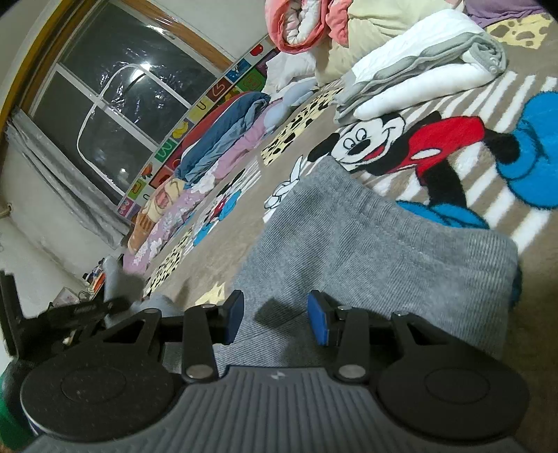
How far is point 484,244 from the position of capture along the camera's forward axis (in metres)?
0.079

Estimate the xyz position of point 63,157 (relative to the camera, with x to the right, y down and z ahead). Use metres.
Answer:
(-1.574, -0.578, 1.380)

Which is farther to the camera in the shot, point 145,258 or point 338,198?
point 145,258

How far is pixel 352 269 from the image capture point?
5.48 inches

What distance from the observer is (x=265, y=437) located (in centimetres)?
3.7

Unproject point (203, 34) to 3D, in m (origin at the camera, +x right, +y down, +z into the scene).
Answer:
(-0.457, -1.278, 1.242)

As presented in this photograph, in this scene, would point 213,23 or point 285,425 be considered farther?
point 213,23

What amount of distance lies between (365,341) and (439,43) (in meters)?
0.272

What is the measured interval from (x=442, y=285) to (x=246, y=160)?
0.928 meters

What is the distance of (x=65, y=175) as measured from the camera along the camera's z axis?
1382mm

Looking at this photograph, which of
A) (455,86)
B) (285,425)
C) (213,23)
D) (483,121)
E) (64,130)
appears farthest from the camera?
(64,130)

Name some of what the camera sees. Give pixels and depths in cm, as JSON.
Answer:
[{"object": "Mickey Mouse blanket", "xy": [453, 146], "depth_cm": 14.6}, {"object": "grey knit garment", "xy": [377, 251], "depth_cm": 13.3}]

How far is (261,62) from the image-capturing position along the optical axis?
4.364 ft

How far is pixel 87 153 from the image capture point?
56.99 inches

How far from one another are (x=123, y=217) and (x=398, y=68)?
1.911m

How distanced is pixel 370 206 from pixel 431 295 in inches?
2.61

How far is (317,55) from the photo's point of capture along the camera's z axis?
664 millimetres

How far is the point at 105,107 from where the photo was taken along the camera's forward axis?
134.9cm
